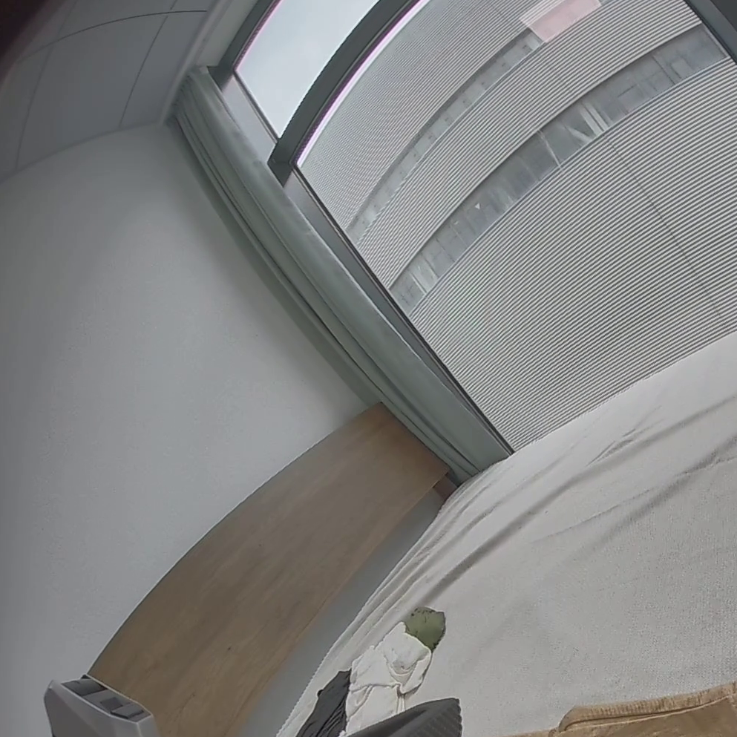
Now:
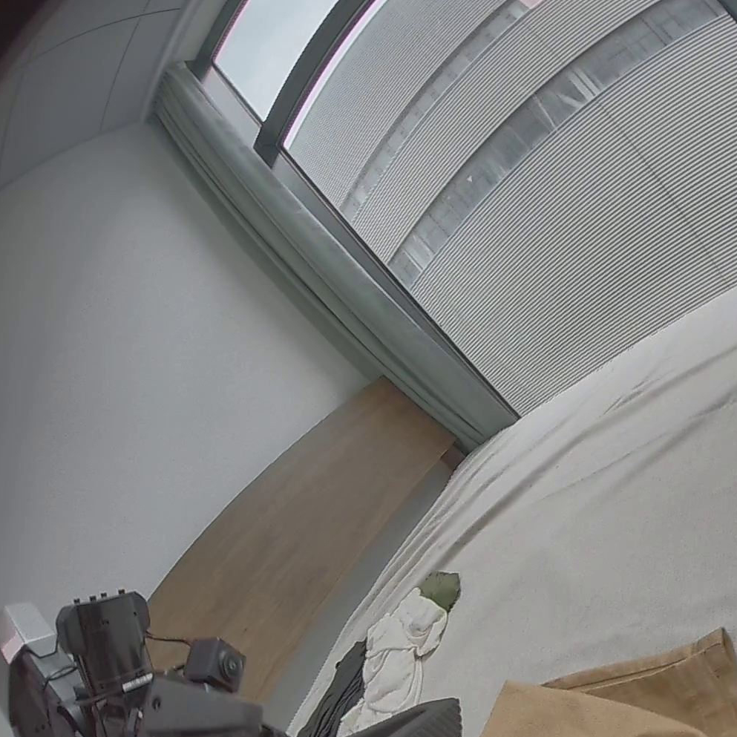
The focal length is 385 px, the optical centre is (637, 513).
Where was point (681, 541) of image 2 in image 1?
[659, 603]
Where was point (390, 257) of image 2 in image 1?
[393, 281]
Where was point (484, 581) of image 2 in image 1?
[468, 623]
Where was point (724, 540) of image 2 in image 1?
[699, 606]
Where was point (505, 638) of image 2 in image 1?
[488, 684]
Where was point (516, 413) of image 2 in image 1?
[510, 448]
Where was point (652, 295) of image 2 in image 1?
[648, 337]
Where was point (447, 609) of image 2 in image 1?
[431, 648]
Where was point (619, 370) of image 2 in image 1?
[611, 413]
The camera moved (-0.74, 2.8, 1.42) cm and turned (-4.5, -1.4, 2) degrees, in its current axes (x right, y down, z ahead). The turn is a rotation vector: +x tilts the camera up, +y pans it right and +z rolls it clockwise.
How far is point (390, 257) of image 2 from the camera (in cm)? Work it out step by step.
Same point in image 1: (393, 281)
Lens distortion: too large to triangulate
Depth: about 109.8 cm
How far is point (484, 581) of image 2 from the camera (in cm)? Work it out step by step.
Same point in image 1: (468, 623)
Lens distortion: too large to triangulate
Depth: about 52.6 cm
